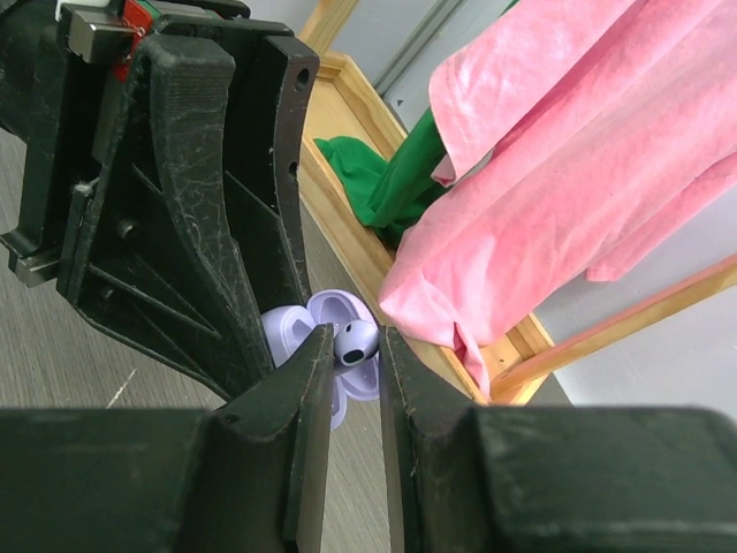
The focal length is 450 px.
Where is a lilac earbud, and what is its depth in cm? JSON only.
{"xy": [357, 340], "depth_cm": 13.6}
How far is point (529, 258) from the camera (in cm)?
52.0
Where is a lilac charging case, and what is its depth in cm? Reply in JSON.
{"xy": [288, 325], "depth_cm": 15.4}
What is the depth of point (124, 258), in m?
0.15
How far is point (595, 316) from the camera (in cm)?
67.2
